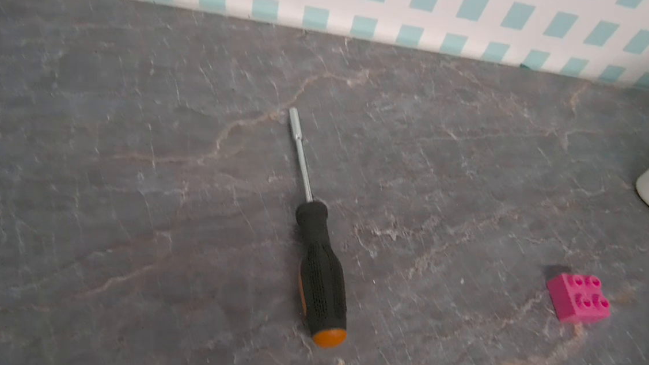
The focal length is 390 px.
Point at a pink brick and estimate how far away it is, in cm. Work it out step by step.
Position in the image: (580, 303)
Endpoints: (554, 306), (601, 290)
Apparent size = sqrt((601 - 554)^2 + (306 - 290)^2) = 50 px
True size ≈ 3.8 cm
Depth = focal length * true size / apparent size = 390 * 3.8 / 50 = 29.6 cm
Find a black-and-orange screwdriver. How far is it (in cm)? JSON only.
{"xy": [319, 269], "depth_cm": 25.6}
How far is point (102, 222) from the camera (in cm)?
27.2
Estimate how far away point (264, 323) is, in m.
0.259
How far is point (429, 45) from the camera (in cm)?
48.7
